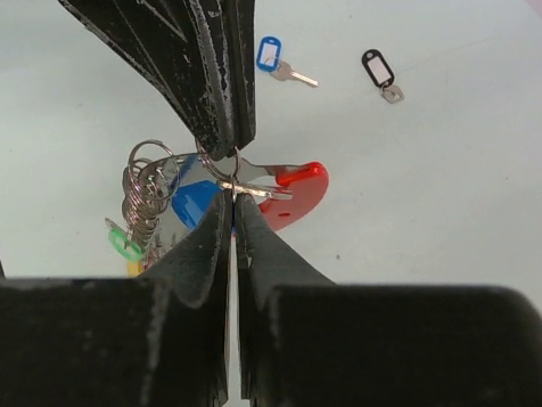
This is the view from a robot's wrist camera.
The blue-tagged key located at [271, 47] — left of the gripper or not? no
how far r the fingers from the silver key located at [284, 74]
Use a full sentence. Distance from the claw tips to the silver key located at [284, 74] is estimated at 0.332 metres.
Work out how far the blue-tagged key located at [271, 47] is from the camera's viewpoint. Use a full sentence. Looking through the camera, the blue-tagged key located at [271, 47] is about 0.474 metres away.
